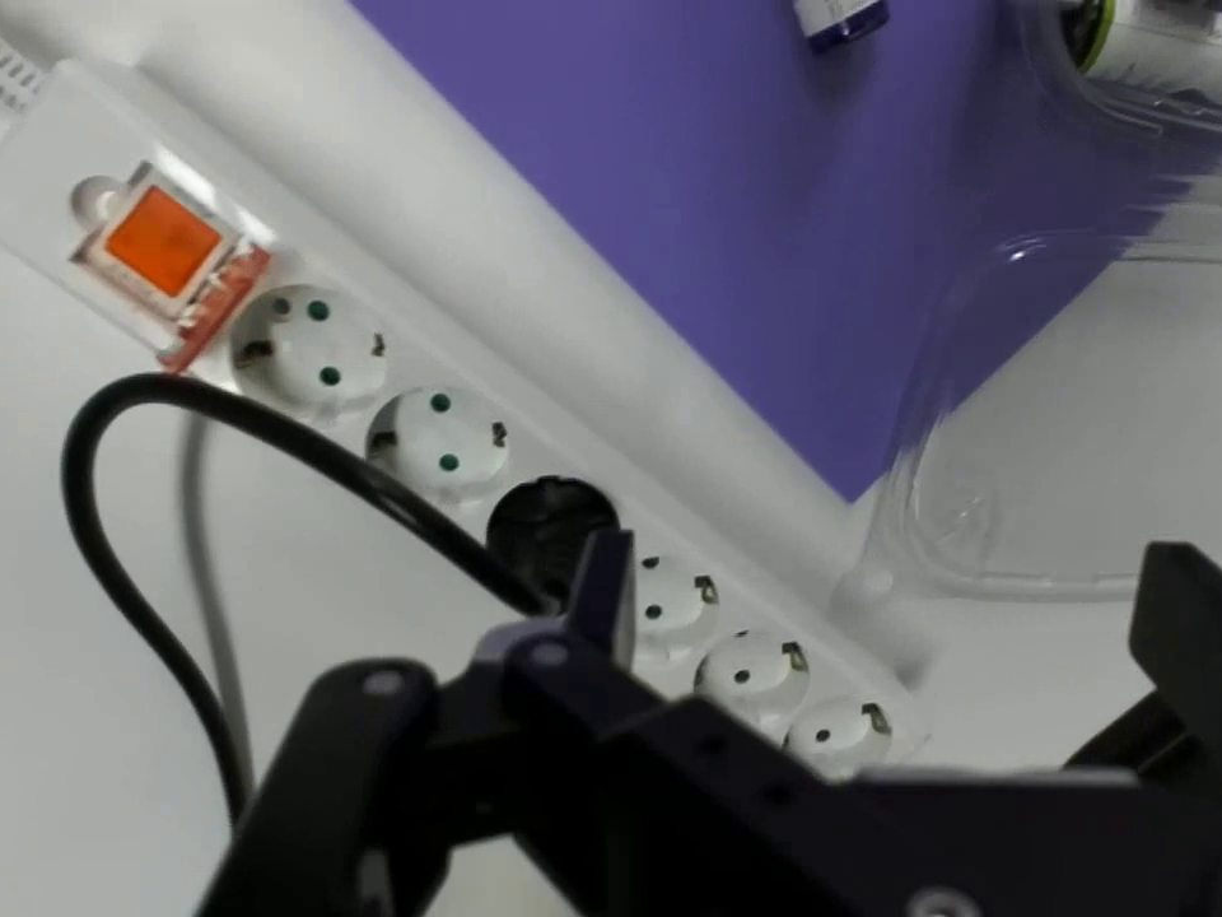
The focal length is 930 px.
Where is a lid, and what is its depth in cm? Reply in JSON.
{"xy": [1171, 422], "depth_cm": 34.9}
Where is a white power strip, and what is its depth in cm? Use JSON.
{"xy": [345, 352], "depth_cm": 26.6}
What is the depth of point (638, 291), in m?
0.30
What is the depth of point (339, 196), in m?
0.28
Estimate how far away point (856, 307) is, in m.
0.31
